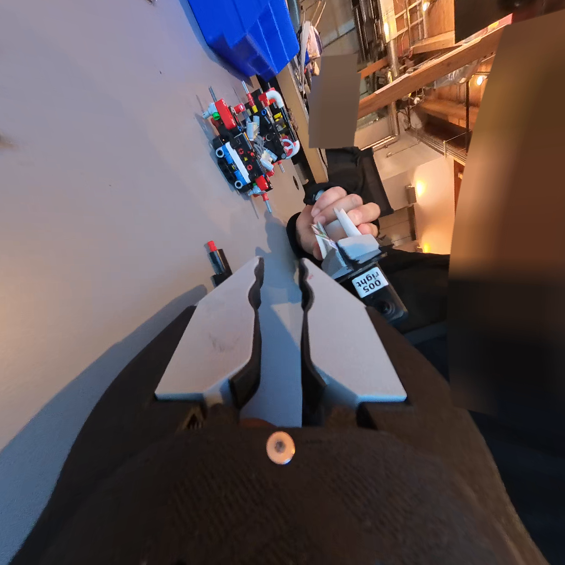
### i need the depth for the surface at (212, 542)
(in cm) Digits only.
3.9

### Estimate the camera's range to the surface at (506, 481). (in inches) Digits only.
8.0

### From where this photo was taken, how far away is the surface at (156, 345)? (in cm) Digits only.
7.8

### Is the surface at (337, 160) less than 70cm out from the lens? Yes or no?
No.

